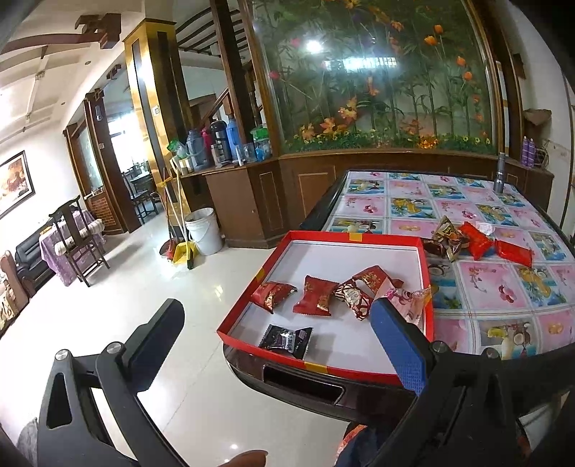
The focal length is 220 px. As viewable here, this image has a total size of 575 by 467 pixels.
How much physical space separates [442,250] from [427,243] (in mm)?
36

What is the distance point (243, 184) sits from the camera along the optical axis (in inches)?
64.63

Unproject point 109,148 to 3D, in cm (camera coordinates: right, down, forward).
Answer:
(-264.2, -138.1, 257.7)

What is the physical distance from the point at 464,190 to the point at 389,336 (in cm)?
78.4

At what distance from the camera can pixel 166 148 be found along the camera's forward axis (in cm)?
179.8

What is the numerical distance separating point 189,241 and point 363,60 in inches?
82.80

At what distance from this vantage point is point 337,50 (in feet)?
3.567

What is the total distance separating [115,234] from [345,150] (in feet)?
12.689

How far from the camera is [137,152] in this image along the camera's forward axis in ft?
12.410

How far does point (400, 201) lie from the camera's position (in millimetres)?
560

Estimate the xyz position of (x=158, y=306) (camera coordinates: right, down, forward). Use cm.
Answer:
(-91.3, 54.6, 148.1)

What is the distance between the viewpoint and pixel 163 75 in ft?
5.025

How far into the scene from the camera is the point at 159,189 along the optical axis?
6.681ft

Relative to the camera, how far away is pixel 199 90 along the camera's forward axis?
14.005 ft

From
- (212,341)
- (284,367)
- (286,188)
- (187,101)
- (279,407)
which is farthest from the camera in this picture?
(187,101)

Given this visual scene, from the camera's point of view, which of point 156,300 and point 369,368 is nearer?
point 369,368

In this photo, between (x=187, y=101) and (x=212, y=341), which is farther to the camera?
(x=187, y=101)

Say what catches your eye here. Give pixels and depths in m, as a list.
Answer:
- plain red packet (315, 295): 0.289 m
- red-and-gold snack packet (272, 293): 0.299 m
- red-and-gold wrapper (373, 278): 0.289 m
- brown-and-white patterned packet (354, 296): 0.270 m
- black packet (285, 339): 0.245 m
- brown-gold wrapper (447, 233): 0.332 m
